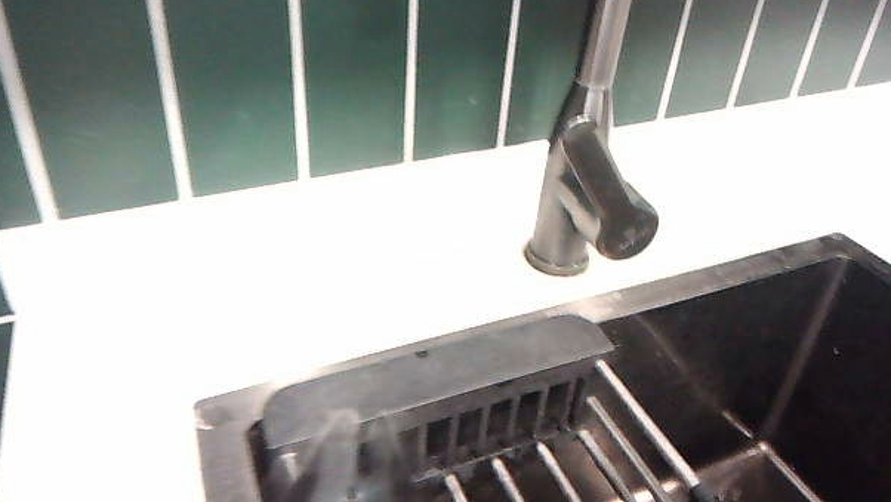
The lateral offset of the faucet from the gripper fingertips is 10.2 centimeters right.
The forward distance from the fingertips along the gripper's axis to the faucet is 28.7 centimeters.
